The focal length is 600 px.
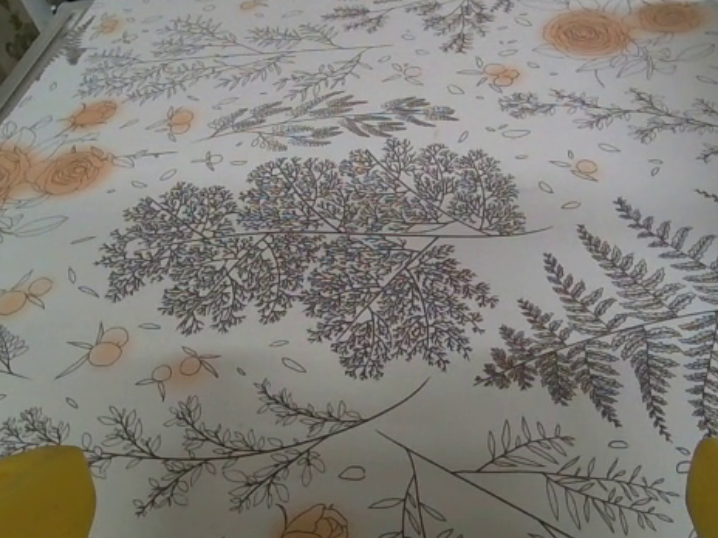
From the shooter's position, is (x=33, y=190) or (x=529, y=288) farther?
(x=33, y=190)

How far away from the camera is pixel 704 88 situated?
24.5 cm

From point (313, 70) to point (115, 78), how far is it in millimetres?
101

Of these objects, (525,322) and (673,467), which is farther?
(525,322)

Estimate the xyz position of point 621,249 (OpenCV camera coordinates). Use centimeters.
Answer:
(8.8, -0.7, 20.0)

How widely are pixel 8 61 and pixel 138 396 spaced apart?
1.093 feet

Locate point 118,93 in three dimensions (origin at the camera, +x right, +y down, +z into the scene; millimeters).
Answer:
(-117, -85, 292)

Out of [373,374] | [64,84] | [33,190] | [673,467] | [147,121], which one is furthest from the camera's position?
[64,84]

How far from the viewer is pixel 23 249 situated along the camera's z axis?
0.234m

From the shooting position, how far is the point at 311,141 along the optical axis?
25.3cm

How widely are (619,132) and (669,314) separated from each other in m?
0.086

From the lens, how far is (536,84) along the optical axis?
0.851 feet

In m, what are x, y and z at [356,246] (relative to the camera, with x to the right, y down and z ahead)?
(-0.001, -0.008, 0.214)

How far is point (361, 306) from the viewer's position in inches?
7.82

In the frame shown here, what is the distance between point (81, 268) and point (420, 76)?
0.539ft

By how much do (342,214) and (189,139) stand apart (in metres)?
0.086

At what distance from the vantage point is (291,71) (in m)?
0.286

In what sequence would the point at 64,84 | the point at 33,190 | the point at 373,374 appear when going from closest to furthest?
the point at 373,374 → the point at 33,190 → the point at 64,84

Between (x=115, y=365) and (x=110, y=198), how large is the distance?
8.1 centimetres

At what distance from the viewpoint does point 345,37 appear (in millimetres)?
299

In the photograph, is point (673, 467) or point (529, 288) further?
point (529, 288)

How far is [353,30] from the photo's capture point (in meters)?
0.303

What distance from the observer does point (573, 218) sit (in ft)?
0.690
